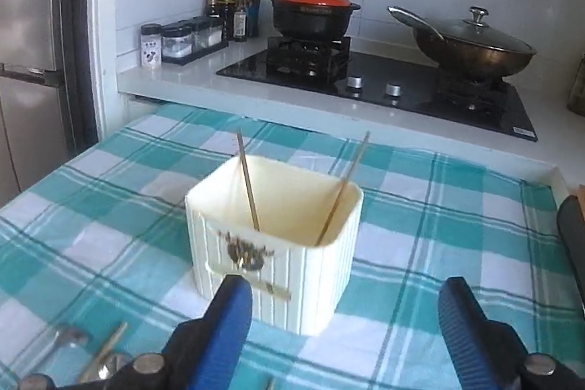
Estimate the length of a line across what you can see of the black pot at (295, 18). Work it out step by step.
True size: about 19.5 cm
Edges: (273, 15), (348, 23)
Size in the image = sqrt((348 - 273)^2 + (23 - 15)^2) = 75 px
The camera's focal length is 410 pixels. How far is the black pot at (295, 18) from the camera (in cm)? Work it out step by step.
Distance = focal length * true size / size in the image = 410 * 19.5 / 75 = 106.6 cm
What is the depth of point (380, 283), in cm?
49.2
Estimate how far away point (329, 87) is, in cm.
92.4
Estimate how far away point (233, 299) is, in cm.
10.3
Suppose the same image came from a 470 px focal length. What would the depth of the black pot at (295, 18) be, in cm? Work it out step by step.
Distance = focal length * true size / size in the image = 470 * 19.5 / 75 = 122.2 cm
